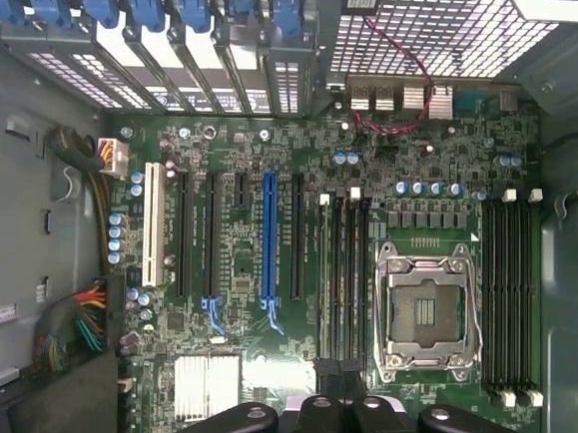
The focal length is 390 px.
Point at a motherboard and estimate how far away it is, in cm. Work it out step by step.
Location: (283, 244)
Edge pixels: (126, 276), (538, 268)
Span in the image = sqrt((538 - 126)^2 + (276 - 268)^2) = 412 px
Physical span ≈ 30.7 cm
Depth = focal length * physical span / span in the image = 390 * 30.7 / 412 = 29.1 cm
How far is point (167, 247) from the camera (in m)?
0.287
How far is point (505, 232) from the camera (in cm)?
29.8
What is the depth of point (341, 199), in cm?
28.0
